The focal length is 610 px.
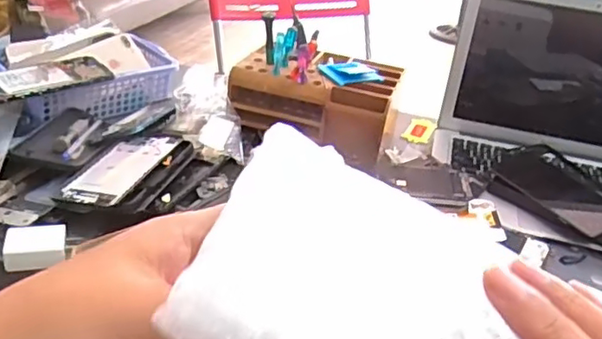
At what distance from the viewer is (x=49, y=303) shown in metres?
0.23

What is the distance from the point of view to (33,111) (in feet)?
2.43

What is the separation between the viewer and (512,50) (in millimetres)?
1319

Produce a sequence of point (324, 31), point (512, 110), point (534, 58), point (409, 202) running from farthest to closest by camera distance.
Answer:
point (324, 31) → point (534, 58) → point (512, 110) → point (409, 202)

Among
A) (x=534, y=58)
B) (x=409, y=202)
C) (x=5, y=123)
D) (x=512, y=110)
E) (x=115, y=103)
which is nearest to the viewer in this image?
(x=409, y=202)

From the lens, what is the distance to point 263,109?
0.78 meters

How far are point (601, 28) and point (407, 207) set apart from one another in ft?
4.77

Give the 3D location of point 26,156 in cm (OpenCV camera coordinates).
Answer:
(-29.7, -1.4, 65.4)

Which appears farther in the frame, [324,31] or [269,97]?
[324,31]

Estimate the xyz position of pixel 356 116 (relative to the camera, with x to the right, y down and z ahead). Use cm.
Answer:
(6.9, -6.6, 75.1)

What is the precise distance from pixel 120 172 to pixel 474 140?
495 millimetres

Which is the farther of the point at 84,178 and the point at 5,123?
the point at 5,123

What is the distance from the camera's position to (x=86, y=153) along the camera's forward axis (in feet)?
2.25

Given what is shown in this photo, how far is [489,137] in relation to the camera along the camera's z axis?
864 millimetres

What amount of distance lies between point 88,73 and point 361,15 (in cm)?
101.4

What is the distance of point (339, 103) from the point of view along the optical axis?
755 millimetres

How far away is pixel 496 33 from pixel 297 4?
0.54m

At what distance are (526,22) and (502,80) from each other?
0.18 metres

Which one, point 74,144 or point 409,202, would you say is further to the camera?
point 74,144

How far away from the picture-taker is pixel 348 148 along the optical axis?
762 millimetres

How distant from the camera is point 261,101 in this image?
799 mm

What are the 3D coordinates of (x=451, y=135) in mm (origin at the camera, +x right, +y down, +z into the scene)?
(218, -49, 874)

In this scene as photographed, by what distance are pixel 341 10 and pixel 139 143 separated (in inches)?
42.03
